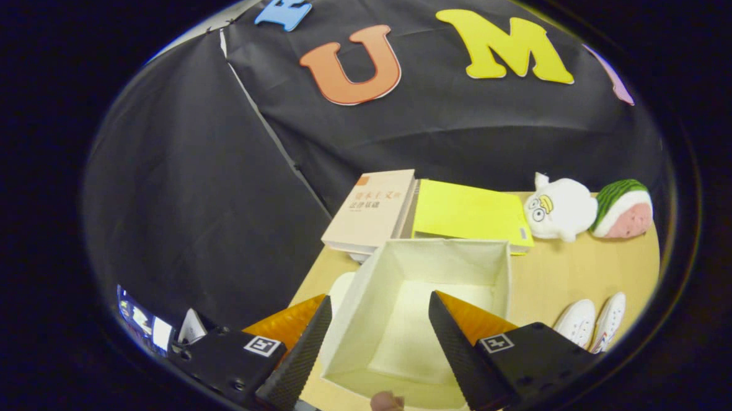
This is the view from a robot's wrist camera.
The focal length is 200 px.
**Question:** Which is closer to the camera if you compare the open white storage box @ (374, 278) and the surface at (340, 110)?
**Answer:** the open white storage box @ (374, 278)

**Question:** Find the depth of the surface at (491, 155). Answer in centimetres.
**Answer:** 50.7 centimetres

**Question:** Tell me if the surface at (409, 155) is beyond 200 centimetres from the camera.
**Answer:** no

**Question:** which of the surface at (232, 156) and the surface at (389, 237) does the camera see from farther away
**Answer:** the surface at (232, 156)

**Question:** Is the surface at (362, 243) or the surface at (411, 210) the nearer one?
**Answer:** the surface at (362, 243)

